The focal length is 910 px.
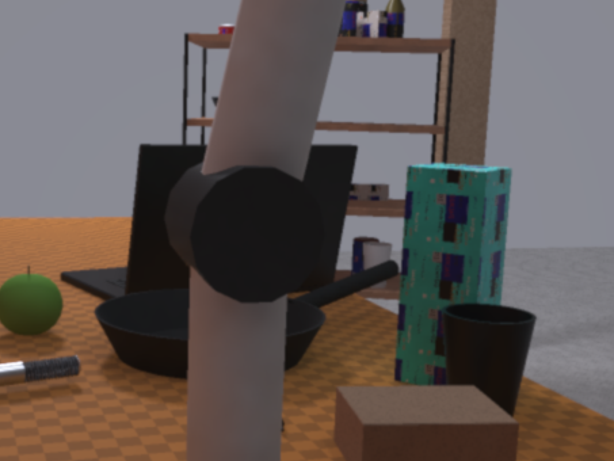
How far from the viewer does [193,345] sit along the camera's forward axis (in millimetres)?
491

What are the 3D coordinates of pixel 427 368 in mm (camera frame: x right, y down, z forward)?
(113, 130, 866)

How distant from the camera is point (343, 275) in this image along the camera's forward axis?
2584 mm

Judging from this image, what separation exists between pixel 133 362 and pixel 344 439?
0.279 m

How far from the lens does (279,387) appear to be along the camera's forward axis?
500 mm

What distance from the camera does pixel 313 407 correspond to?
792mm

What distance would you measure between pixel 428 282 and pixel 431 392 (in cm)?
17.2

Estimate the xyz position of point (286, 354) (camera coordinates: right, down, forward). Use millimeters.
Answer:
(-19, 120, 876)

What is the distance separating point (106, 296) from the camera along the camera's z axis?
1.167m

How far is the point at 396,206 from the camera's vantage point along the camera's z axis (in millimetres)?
2439

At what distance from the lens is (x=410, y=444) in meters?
0.633

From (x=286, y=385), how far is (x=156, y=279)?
342mm

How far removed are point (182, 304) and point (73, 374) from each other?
24.0 centimetres

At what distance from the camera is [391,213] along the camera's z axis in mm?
2347

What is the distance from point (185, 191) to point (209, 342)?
0.082 metres

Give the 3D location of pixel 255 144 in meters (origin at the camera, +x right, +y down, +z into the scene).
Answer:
(-0.026, -0.044, 0.467)

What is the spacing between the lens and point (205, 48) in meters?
2.602
